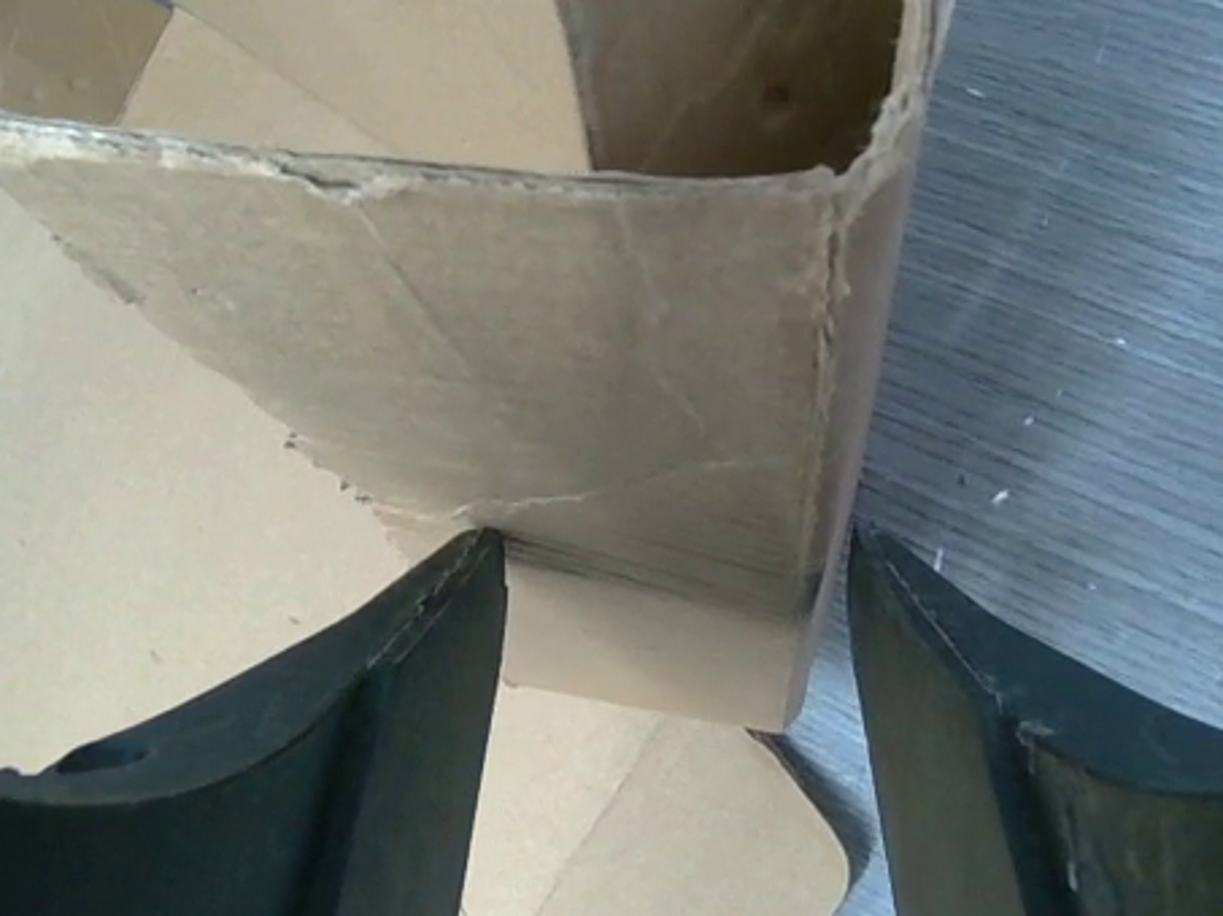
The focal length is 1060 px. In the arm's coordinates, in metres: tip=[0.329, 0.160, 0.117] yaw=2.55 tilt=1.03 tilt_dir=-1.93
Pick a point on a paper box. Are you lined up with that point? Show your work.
Paper box: pixel (579, 409)
Going straight down, the gripper lands at: (666, 547)
Error right in the picture ≈ 0.006 m (measured parallel to the ground, though from here the point appears left of the landing spot)
Error up in the picture ≈ 0.015 m
Picture right, in the arm's axes = (cos(yaw), sin(yaw)) = (cos(2.55), sin(2.55)) = (-0.830, 0.558)
Picture up, in the arm's axes = (-sin(yaw), cos(yaw)) = (-0.558, -0.830)
Move = error right * picture right + error up * picture up = 0.006 * (-0.830, 0.558) + 0.015 * (-0.558, -0.830) = (-0.013, -0.009) m
Target = tip + move = (0.329, 0.160) + (-0.013, -0.009) = (0.316, 0.151) m
Distance to move = sqrt((-0.013)^2 + (-0.009)^2) = 0.016 m
Lined up (within 0.02 m)? 0.016 < 0.02, so yes
